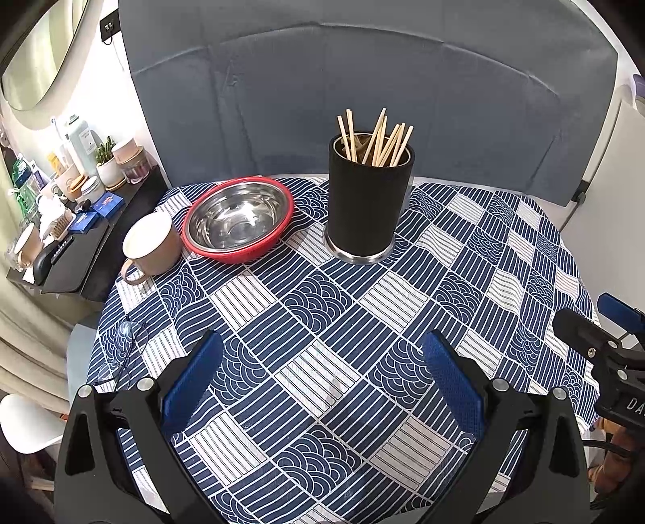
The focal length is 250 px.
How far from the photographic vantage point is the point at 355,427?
0.764ft

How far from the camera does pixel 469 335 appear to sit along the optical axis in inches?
11.56

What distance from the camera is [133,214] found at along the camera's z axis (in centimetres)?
40.2

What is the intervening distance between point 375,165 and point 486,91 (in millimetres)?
313

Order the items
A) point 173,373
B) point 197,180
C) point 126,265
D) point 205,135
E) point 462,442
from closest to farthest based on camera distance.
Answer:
point 173,373 < point 462,442 < point 126,265 < point 205,135 < point 197,180

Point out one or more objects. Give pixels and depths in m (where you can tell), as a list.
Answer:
- blue-and-white patterned cloth (323, 306): 0.329 m
- black cylindrical holder (367, 202): 0.290 m
- beige mug (151, 246): 0.312 m
- grey backdrop (363, 73): 0.327 m
- cluttered side shelf (61, 210)

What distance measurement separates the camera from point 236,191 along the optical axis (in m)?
0.410

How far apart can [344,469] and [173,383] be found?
242 millimetres

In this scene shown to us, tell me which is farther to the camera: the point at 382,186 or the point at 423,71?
the point at 423,71

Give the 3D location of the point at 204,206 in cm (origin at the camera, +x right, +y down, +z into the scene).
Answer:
(-20.0, -9.6, 38.7)

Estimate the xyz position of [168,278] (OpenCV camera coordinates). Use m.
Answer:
(-0.252, 0.026, 0.354)

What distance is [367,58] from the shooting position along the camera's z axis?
0.998 feet

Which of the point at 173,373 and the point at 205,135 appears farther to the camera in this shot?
the point at 205,135

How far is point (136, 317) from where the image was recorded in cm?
30.8

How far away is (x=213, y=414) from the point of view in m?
0.235

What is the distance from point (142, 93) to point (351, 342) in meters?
0.600

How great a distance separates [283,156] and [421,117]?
287 mm

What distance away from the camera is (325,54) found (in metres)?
0.301
